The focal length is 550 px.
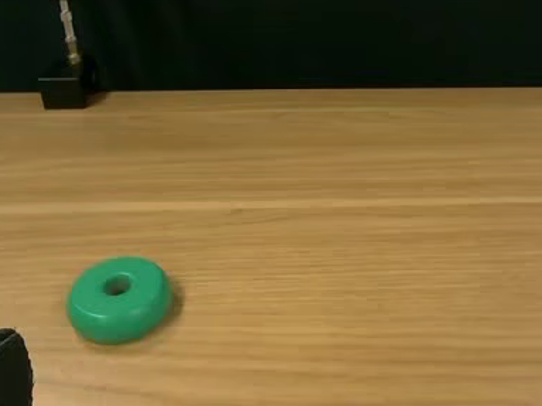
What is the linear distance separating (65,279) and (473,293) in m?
0.257

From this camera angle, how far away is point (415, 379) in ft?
0.945

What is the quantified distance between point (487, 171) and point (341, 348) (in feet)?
0.765

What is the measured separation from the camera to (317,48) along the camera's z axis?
0.693 meters

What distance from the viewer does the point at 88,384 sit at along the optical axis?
29.3 centimetres

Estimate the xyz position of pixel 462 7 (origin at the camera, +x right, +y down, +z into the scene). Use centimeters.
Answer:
(23.7, -24.2, 65.6)

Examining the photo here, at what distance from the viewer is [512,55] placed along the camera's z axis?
0.687 m

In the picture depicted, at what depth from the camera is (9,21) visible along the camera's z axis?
0.681 metres

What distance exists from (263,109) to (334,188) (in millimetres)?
165

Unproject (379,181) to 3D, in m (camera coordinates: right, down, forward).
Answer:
(0.089, -0.018, 0.448)

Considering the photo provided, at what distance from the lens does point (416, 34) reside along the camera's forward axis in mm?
676

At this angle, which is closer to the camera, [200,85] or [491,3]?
[491,3]

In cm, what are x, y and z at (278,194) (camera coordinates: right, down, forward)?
(0.6, -0.7, 43.7)

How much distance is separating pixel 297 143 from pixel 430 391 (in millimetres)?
276

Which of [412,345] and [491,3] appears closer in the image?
[412,345]

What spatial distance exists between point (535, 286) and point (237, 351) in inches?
7.44

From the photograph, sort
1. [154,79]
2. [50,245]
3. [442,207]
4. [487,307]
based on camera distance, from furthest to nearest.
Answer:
[154,79] → [442,207] → [50,245] → [487,307]

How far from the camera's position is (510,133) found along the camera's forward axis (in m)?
0.514

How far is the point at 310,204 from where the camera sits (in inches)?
16.71

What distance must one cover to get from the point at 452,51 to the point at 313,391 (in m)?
0.540

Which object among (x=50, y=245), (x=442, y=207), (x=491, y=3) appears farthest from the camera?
(x=491, y=3)

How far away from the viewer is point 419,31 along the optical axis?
0.675 metres
